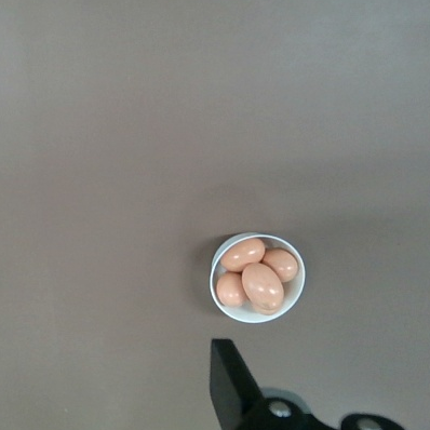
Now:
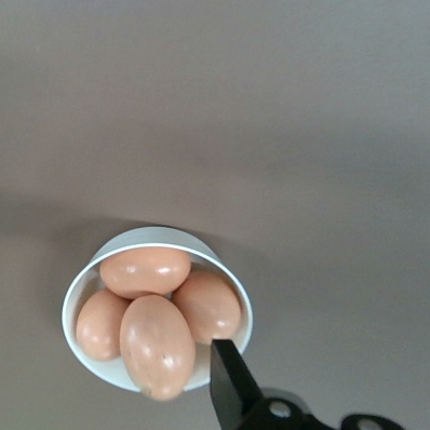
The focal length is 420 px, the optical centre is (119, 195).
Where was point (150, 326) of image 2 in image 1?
[258, 277]
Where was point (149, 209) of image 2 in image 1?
[233, 226]
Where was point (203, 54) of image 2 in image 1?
[238, 148]
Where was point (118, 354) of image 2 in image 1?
[246, 298]
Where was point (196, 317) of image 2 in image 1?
[275, 268]
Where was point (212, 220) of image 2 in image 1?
[265, 223]
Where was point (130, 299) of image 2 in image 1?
[240, 271]
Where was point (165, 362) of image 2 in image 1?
[271, 291]
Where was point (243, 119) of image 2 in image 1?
[264, 171]
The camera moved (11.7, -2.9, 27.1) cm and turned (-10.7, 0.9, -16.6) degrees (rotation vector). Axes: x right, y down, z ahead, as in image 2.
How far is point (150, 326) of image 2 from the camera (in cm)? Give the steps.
Same point in image 1: (258, 277)
Lens distortion: small
With the camera's turn undone = (258, 277) rotated by (10.7, -0.9, 16.6) degrees = (230, 232)
Parallax in y = 232 - 326 = -94 px
Pixels from centre = 232 - 195 = 37 px
Depth = (focal length * move down - pixels from centre * move ahead) / parallax = (420 * (-2.9) - 37 * 27.1) / (-94) = (-1218 - 1002.7) / (-94) = -2220.7 / (-94) = 23.6 cm
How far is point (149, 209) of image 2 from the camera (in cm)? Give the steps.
Same point in image 1: (233, 226)
Lens distortion: small
With the camera's turn undone = (233, 226) rotated by (10.7, -0.9, 16.6) degrees = (223, 179)
Parallax in x = 223 - 149 = 74 px
Pixels from centre = 223 - 119 = 104 px
Depth = (focal length * move right - pixels from centre * move ahead) / parallax = (420 * 11.7 - 104 * 27.1) / 74 = (4914 - 2818.4) / 74 = 2095.6 / 74 = 28.3 cm
